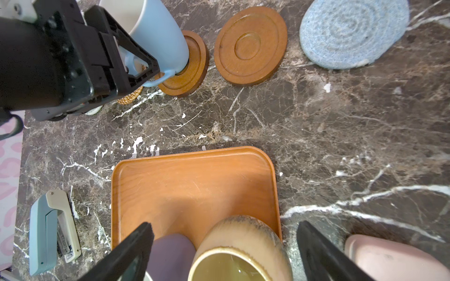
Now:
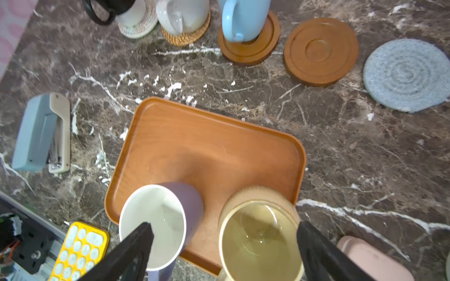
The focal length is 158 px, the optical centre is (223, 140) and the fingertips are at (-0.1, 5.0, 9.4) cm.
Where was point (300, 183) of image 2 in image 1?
[276, 193]
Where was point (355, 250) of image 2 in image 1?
[362, 256]
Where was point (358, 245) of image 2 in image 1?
[363, 248]
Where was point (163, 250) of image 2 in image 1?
out of view
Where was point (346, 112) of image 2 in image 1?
[300, 94]
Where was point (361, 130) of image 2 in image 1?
[323, 107]
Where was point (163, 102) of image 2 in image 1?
[131, 161]
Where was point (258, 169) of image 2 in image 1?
[233, 193]
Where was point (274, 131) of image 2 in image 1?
[232, 149]
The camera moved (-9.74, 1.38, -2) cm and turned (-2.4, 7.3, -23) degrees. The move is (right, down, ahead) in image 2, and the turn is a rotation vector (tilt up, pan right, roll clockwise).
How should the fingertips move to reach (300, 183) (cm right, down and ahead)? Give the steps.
Same point in image 1: (276, 193)
Lens distortion: small
Corrected for the turn = (276, 193) rotated by (2.4, -7.3, 23) degrees = (232, 197)
Parallax in x = 232 - 300 = -68 px
Pixels from centre = 232 - 223 = 9 px
Depth = (focal length · move right - pixels from centre · move ahead) / parallax = (158 · (-9.74) - 9 · (-2)) / (-68) = (-1538.92 - (-18)) / (-68) = -1520.92 / (-68) = 22.4 cm
Right of the camera ≈ 10.8 cm
Down from the camera ≈ 5.7 cm
Offset = (right, down, depth) - fingertips = (10.8, 5.7, 22.4) - (-0.1, 5.0, 9.4) = (10.9, 0.7, 13.0) cm
Would the fingertips close on that exact spot? no
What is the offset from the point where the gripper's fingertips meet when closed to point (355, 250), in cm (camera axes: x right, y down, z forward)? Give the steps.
Same point in image 1: (362, 256)
Lens distortion: small
Corrected for the turn = (362, 256) rotated by (2.4, -7.3, 23) degrees = (279, 274)
Parallax in x = 279 - 355 = -76 px
Pixels from centre = 279 - 223 = 56 px
Depth = (focal length · move right - pixels from centre · move ahead) / parallax = (158 · (-9.74) - 56 · (-2)) / (-76) = (-1538.92 - (-112)) / (-76) = -1426.92 / (-76) = 18.8 cm
Right of the camera ≈ 15.8 cm
Down from the camera ≈ 12.3 cm
Offset = (right, down, depth) - fingertips = (15.8, 12.3, 18.8) - (-0.1, 5.0, 9.4) = (15.9, 7.3, 9.4) cm
Would the fingertips close on that exact spot? no
